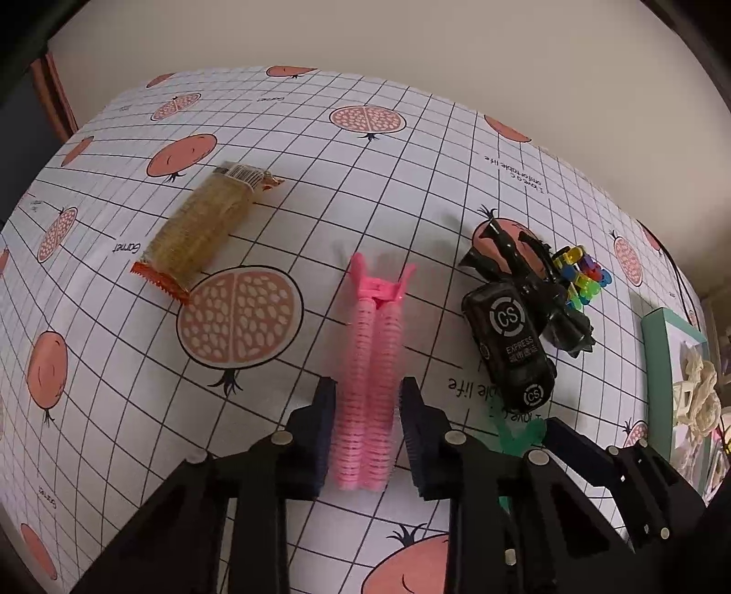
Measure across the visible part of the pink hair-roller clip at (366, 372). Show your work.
Physical size: about 2.4 cm
Edges: (345, 370), (399, 376)
Size in pixels = sqrt((399 - 345)^2 + (376 - 370)^2) = 54 px
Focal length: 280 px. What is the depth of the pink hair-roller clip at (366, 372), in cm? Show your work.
Distance = focal length * physical size / size in pixels = 280 * 2.4 / 54 = 12.4 cm
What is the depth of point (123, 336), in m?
0.122
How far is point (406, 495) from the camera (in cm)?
11.4
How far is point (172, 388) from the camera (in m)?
0.118
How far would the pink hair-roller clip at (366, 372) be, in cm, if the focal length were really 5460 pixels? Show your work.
Distance = focal length * physical size / size in pixels = 5460 * 2.4 / 54 = 242.7 cm
